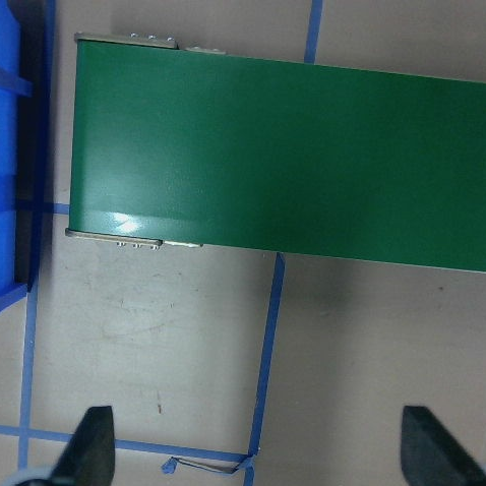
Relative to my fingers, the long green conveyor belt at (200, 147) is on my left.
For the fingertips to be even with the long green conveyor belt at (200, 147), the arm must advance 23 centimetres.
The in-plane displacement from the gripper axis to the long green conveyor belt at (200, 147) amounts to 3 centimetres to the left and 11 centimetres up.
